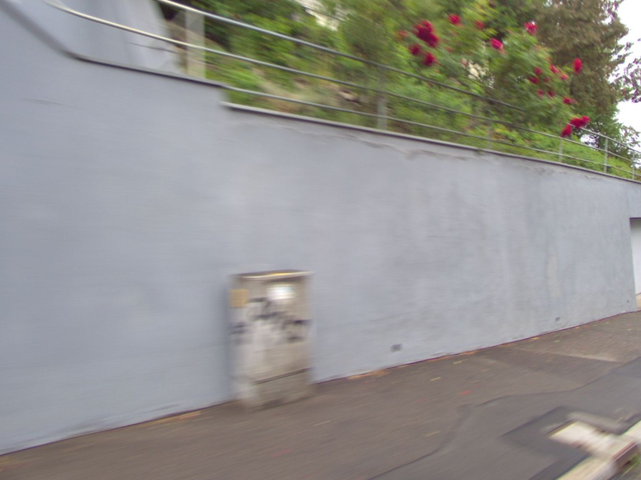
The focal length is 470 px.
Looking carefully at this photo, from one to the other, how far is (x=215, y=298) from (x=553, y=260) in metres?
6.16

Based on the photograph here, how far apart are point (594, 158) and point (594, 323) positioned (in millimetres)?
4040

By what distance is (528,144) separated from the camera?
9.03 metres

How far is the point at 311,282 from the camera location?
15.4 feet

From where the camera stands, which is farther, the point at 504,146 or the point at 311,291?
the point at 504,146

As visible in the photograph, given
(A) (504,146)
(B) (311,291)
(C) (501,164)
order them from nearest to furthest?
(B) (311,291) → (C) (501,164) → (A) (504,146)

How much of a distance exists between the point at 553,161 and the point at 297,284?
6115mm

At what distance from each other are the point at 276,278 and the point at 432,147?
124 inches

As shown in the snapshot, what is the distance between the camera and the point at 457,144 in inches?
253

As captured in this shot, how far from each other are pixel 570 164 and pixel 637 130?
9889 mm

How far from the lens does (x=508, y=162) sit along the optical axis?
7.17 metres

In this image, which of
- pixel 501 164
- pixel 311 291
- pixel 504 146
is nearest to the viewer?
pixel 311 291

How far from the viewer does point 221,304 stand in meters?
4.11

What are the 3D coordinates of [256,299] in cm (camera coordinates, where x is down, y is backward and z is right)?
(47, -390, -53)

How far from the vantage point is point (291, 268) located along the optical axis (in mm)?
4514

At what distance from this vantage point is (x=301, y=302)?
13.6ft

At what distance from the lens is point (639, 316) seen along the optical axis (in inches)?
362

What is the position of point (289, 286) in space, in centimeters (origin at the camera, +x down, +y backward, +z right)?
(38, -408, -26)

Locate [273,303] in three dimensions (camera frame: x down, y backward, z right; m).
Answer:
(0.50, -3.91, -0.39)

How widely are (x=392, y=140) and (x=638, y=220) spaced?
1116 cm

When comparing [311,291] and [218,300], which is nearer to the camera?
[218,300]

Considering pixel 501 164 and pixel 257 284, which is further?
pixel 501 164

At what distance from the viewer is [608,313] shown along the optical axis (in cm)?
913
